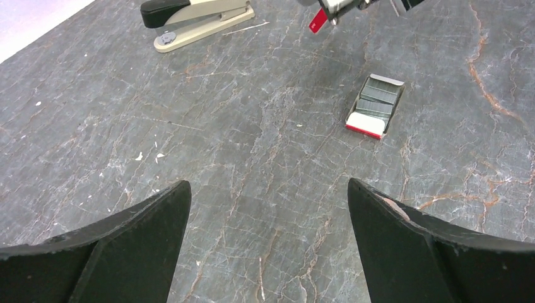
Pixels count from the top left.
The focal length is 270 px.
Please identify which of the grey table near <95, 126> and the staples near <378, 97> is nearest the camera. The staples is nearer the lens.
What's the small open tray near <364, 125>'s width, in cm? Around 4.2 centimeters across.
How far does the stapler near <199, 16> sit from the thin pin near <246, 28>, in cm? Just about 6.6 centimeters.
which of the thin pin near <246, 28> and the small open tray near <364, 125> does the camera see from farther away The thin pin is further away.
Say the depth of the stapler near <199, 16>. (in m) Close to 0.373 meters.
